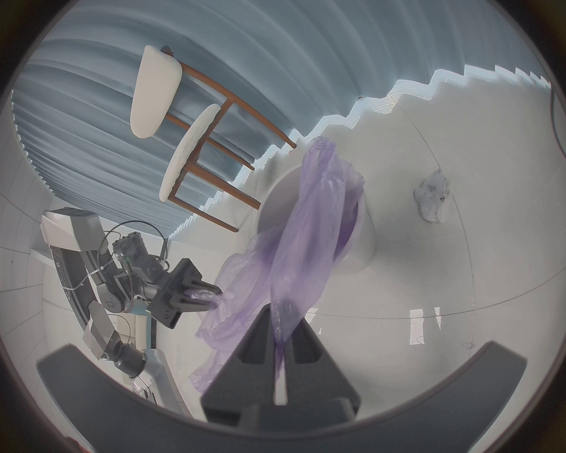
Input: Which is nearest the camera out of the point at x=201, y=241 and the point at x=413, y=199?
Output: the point at x=413, y=199
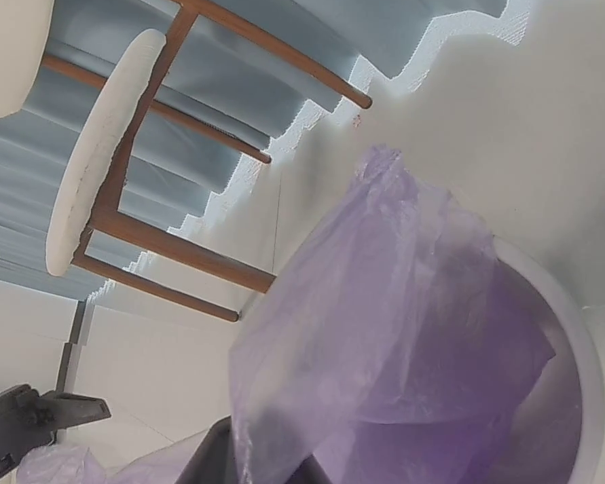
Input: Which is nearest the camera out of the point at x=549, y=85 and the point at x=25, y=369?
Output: the point at x=549, y=85
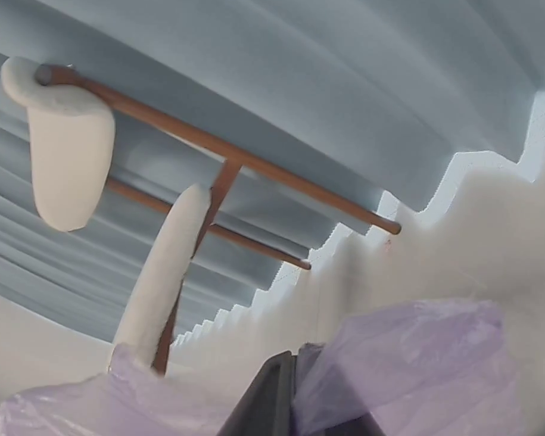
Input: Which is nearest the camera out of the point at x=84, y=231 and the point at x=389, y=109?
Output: the point at x=389, y=109
